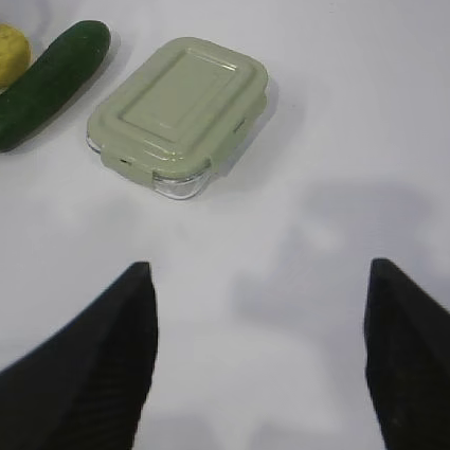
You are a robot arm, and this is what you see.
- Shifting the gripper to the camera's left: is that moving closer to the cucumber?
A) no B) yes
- B
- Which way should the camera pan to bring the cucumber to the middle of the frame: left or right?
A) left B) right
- A
